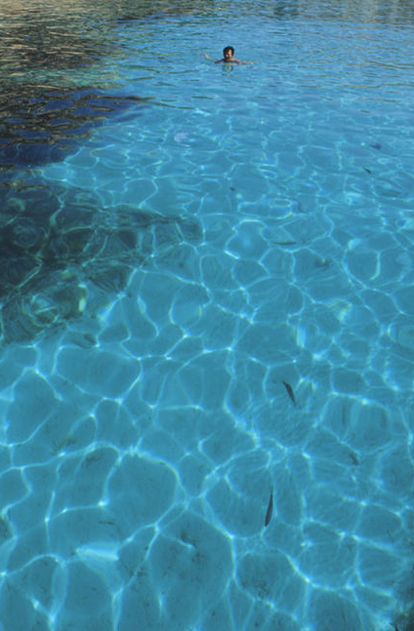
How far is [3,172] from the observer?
7501mm

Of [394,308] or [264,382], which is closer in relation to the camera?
[264,382]

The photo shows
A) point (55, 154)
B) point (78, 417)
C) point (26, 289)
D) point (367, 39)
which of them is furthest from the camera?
point (367, 39)

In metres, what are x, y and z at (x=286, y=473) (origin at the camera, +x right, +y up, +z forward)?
(0.63, -1.24, 4.01)

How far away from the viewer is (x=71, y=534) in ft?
11.7

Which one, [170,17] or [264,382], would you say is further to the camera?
[170,17]

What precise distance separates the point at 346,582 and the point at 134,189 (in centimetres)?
562

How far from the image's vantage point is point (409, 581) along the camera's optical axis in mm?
3411

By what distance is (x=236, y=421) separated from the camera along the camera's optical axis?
4358 millimetres

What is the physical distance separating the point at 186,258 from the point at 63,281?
1477 millimetres

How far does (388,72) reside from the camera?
14.2 m

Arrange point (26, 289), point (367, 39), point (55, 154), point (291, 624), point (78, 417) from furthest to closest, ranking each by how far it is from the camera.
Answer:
point (367, 39) → point (55, 154) → point (26, 289) → point (78, 417) → point (291, 624)

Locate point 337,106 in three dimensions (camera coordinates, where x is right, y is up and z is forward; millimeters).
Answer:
(2994, 4819, 10914)

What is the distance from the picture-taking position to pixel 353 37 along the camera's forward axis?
64.6ft

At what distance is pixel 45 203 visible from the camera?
669 centimetres

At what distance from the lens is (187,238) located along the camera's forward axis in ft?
20.6

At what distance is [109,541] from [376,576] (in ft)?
5.98

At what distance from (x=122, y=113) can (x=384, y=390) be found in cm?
816

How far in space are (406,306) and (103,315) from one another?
11.0ft

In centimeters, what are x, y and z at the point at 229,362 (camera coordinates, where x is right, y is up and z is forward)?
(22, -44, 483)

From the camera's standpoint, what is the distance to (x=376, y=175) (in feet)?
26.0

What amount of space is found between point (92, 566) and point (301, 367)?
2.47 meters

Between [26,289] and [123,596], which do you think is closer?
[123,596]
